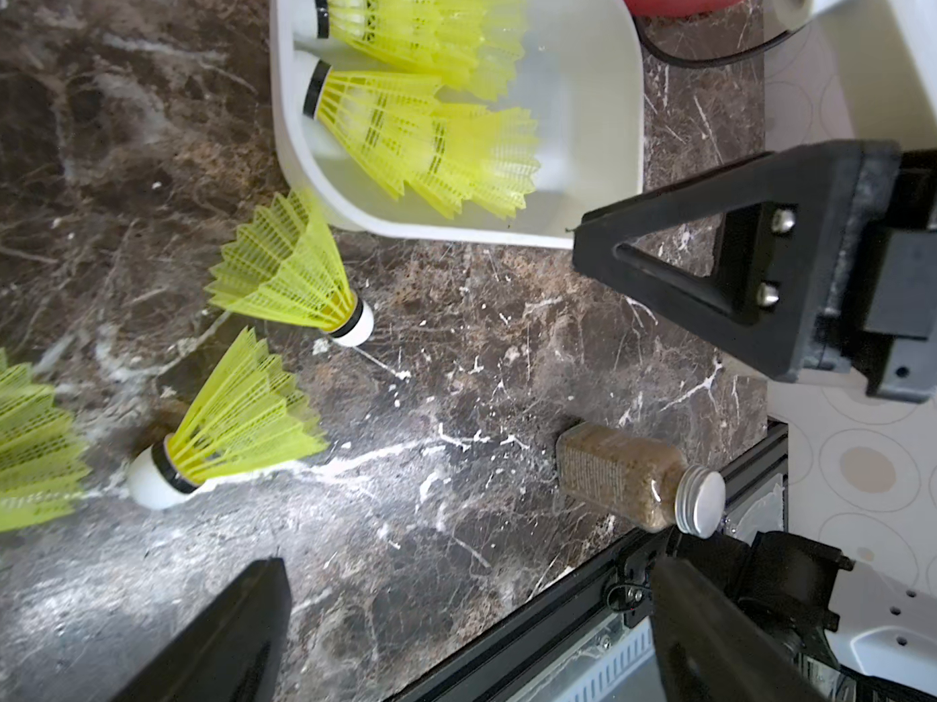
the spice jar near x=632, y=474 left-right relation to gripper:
right
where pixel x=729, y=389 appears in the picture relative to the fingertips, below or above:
above
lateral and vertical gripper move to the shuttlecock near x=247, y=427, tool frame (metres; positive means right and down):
[-0.093, 0.035]
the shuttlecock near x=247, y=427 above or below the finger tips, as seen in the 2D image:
above
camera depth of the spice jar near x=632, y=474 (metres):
0.317
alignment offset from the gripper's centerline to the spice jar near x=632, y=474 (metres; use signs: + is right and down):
[0.117, 0.143]
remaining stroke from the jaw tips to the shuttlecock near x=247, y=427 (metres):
0.090
